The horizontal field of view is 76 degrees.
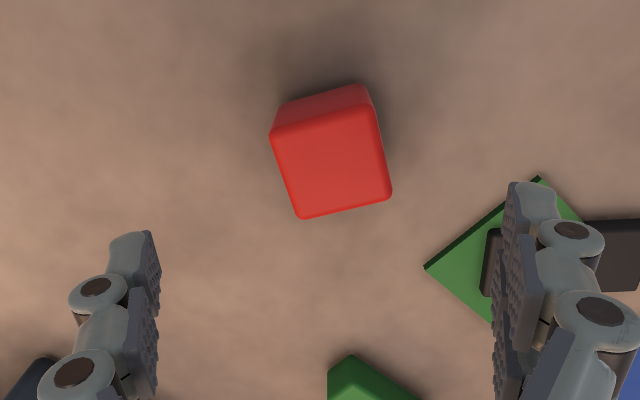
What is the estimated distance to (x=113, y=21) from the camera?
0.21 metres

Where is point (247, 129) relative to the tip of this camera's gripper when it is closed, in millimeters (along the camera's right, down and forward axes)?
(-43, -56, 90)

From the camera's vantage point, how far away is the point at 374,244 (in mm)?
270

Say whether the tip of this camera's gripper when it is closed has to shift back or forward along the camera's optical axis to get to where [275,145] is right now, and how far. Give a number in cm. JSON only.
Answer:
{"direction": "forward", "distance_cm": 4.2}

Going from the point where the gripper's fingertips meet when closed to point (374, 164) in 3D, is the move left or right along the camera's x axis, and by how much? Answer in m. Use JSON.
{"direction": "right", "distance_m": 0.023}

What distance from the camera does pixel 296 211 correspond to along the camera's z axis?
8.00 inches

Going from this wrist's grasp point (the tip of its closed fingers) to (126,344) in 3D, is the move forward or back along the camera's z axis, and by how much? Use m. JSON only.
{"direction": "back", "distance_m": 0.048}

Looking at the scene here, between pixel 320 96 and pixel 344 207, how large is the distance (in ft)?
0.20

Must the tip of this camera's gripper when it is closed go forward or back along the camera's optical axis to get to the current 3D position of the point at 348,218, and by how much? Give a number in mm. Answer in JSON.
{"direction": "forward", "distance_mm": 116}

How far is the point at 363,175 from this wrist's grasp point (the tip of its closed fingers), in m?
0.06

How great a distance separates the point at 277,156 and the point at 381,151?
1.88 inches

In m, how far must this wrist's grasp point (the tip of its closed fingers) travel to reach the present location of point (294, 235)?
0.12

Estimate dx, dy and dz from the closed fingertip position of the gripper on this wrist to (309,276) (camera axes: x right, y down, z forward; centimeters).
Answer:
(-0.9, 3.7, 13.8)

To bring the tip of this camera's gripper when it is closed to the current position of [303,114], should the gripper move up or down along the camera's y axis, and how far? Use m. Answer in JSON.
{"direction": "up", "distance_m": 0.055}

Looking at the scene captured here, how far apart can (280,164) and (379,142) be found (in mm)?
46

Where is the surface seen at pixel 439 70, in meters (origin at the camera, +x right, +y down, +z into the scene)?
(0.063, -0.068, 0.219)

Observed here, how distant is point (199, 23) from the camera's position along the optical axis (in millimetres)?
209

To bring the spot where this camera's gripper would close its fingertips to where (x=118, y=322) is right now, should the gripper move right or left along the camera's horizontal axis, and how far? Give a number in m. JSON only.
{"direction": "left", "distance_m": 0.052}

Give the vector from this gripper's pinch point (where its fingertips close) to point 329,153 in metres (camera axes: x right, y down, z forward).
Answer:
(0.002, -0.037, 0.043)

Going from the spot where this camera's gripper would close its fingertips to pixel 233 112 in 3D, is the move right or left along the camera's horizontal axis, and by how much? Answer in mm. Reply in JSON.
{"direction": "left", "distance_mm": 50}
